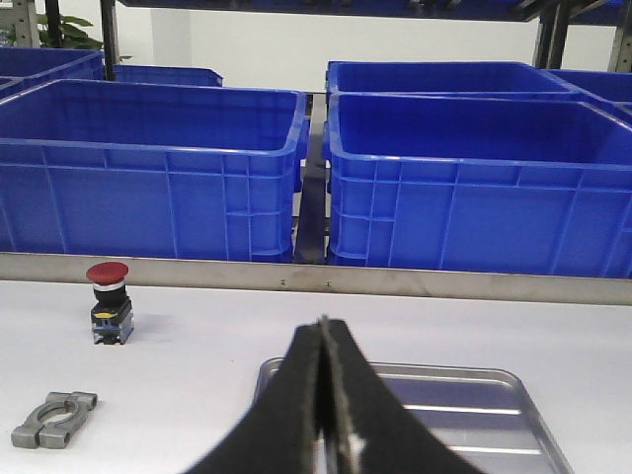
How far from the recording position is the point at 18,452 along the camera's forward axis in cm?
35.5

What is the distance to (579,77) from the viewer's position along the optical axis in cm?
107.7

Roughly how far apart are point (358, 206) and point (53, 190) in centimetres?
35.7

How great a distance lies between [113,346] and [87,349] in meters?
0.023

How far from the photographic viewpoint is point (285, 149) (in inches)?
21.68

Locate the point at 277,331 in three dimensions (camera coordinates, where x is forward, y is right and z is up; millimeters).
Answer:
(520, -37, -113)

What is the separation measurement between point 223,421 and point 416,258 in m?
0.309

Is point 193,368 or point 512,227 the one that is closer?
point 193,368

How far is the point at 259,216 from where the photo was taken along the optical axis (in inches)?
22.80

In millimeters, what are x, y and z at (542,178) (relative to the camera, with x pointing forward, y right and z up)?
(541, 254, 52)

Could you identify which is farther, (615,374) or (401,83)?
(401,83)

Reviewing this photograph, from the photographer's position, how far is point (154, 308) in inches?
21.85

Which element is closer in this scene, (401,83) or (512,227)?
(512,227)

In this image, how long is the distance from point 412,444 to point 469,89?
3.681 feet

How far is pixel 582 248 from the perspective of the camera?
1.911 ft

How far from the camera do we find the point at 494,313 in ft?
1.873

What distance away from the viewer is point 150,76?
81.68 inches
